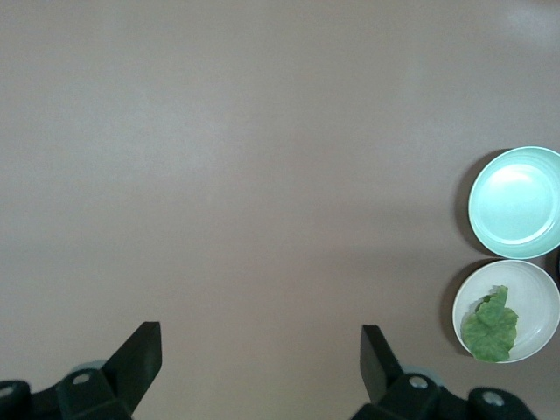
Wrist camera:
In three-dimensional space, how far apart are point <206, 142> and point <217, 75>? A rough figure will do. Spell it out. One hundred fourteen millimetres
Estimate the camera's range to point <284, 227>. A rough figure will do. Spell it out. Six hundred fourteen millimetres
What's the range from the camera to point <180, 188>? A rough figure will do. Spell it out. Six hundred five millimetres
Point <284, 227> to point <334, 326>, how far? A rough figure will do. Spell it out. Two hundred thirteen millimetres
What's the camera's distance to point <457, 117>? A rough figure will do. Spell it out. Five hundred ninety-one millimetres
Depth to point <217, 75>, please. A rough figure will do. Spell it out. Five hundred eighty millimetres
